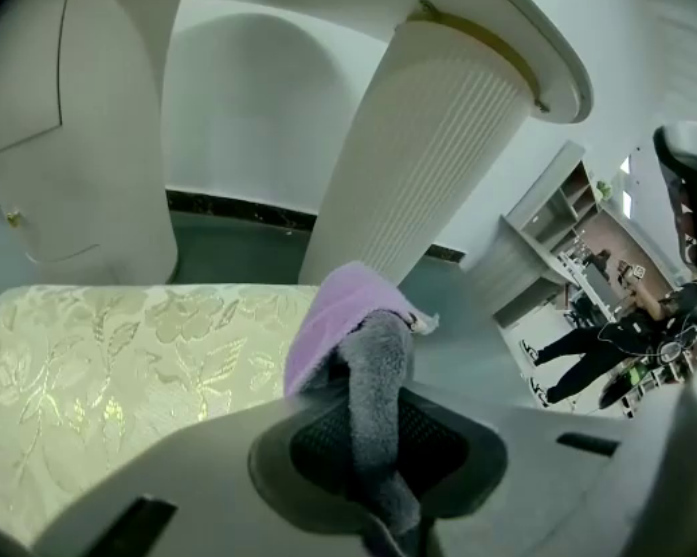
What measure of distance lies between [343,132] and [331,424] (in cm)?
79.5

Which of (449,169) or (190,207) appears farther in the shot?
(190,207)

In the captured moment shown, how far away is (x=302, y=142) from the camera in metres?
0.631

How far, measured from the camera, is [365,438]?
0.241 ft

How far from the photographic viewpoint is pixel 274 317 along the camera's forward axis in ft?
0.414

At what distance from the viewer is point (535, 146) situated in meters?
0.671

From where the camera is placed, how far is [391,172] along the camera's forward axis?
0.989 feet

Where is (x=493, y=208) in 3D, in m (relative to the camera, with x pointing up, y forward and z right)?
(0.419, 0.980, 0.836)

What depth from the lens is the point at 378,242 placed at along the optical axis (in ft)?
1.289

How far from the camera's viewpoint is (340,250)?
43.8 cm

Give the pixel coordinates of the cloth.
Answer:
(340,318)

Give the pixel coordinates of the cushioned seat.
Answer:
(124, 375)

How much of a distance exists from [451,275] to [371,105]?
1.126m

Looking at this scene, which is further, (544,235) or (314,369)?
(544,235)

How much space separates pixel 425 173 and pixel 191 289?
330 mm

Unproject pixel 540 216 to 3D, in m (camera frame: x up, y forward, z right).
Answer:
(0.455, 1.041, 1.337)

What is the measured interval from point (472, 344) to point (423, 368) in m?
0.365

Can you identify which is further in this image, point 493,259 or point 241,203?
point 493,259

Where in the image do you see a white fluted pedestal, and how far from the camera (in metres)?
(425, 160), 0.272 metres

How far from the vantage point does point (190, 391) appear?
8.0cm
